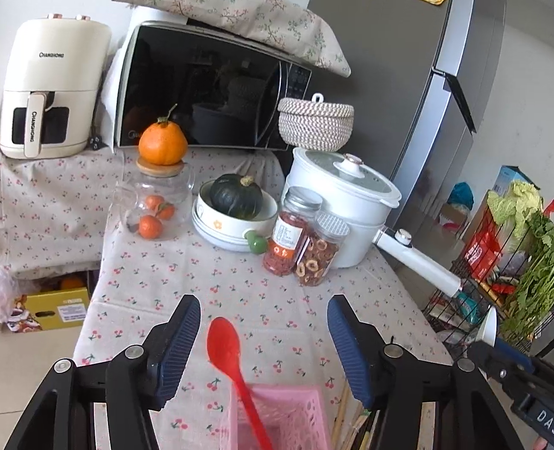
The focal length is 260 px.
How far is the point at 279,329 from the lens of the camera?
354 millimetres

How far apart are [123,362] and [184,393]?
0.226 meters

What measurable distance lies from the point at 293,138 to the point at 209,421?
517mm

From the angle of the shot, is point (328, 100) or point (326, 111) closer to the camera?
point (326, 111)

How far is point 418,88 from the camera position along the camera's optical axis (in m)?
0.572

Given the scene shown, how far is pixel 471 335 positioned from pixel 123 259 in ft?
2.423

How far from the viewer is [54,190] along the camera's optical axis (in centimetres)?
38.9

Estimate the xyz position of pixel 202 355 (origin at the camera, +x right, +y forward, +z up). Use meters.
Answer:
(-0.090, 0.280, -0.158)

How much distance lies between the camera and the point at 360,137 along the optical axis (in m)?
0.736

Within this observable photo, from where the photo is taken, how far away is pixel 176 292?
34.7cm

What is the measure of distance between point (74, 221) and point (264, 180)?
1.702ft

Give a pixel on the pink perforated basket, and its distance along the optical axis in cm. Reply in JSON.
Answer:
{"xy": [307, 448], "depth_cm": 15.7}

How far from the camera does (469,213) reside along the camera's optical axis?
217.5cm

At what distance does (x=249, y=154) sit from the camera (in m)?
0.714

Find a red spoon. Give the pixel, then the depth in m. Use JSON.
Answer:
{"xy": [237, 376], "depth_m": 0.166}

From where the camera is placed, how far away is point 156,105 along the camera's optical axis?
42.8cm

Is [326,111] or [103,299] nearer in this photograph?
[103,299]

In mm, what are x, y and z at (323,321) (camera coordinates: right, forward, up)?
(74, 391, -152)

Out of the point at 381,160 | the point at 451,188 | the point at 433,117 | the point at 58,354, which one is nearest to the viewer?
the point at 58,354
